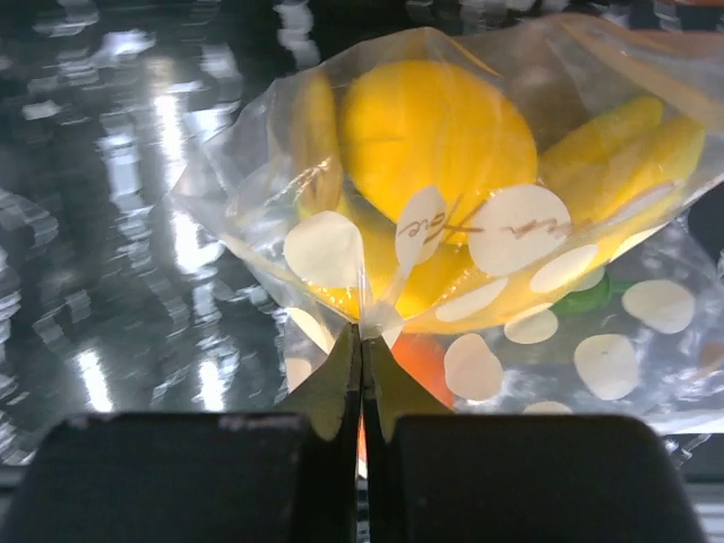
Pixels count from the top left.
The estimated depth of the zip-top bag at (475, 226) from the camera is 14.9 cm.
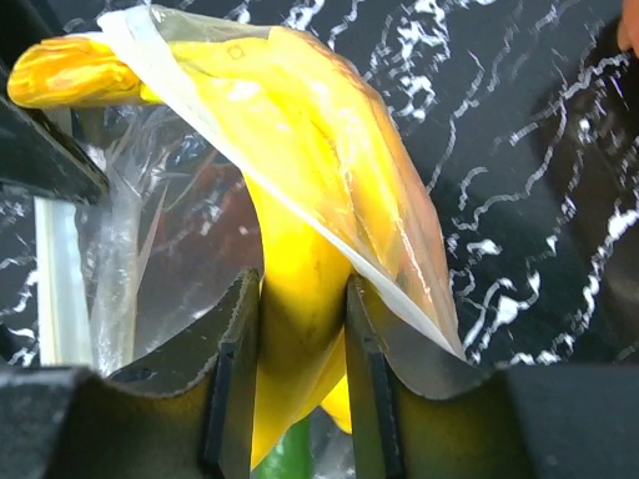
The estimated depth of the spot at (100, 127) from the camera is 17.6 cm.
